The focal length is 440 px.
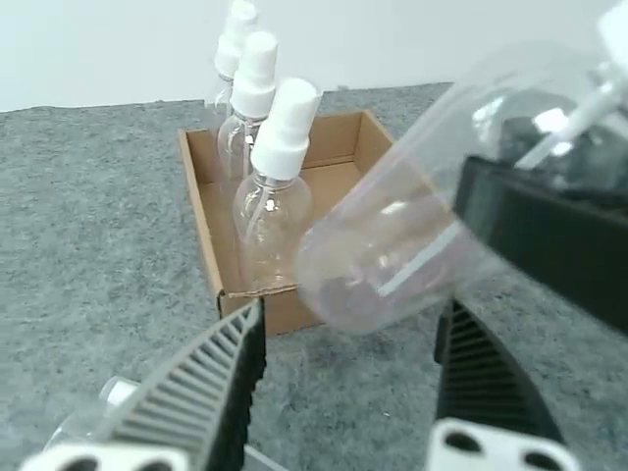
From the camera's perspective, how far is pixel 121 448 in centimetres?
7.6

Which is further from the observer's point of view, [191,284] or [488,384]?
[191,284]

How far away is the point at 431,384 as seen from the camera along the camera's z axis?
0.832 ft

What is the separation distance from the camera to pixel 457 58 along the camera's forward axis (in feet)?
1.90

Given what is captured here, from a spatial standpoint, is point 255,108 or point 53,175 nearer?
point 255,108

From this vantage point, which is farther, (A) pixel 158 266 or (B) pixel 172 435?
(A) pixel 158 266

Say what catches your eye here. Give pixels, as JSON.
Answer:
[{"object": "held bottle", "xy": [393, 245]}]

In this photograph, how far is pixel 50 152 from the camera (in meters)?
0.42

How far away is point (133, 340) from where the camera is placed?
0.28m

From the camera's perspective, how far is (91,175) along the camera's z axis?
0.40m

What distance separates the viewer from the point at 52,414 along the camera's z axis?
241 mm

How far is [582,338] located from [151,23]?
479 millimetres

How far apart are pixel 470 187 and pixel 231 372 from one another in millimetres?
62

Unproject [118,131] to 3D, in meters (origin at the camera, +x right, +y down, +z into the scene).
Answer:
(-0.198, -0.110, 0.453)

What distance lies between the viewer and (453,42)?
1.841ft

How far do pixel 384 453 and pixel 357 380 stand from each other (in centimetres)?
4.0

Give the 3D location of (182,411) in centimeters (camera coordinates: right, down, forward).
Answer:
(-2.5, 3.2, 8.4)

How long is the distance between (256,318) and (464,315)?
5.5 cm
